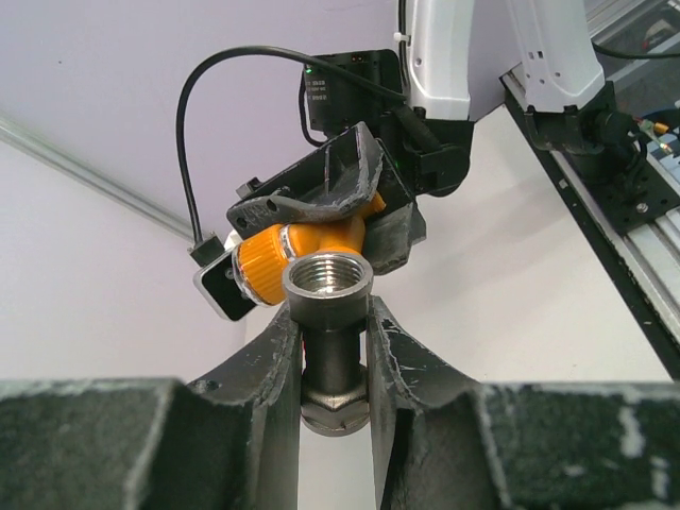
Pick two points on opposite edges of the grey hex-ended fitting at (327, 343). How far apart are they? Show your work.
Real size ≈ 5.6 cm
Edge pixels: (327, 252), (327, 435)
Apparent size = 435 − 252 = 183 px
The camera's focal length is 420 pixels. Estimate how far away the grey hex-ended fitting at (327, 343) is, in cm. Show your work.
Depth = focal length × real size ÷ apparent size = 420 × 5.6 ÷ 183 = 12.9 cm
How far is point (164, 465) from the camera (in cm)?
3.5
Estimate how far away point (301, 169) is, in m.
0.237
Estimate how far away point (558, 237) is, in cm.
54.4
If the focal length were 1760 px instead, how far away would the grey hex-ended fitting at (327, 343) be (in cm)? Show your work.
Depth = focal length × real size ÷ apparent size = 1760 × 5.6 ÷ 183 = 53.9 cm
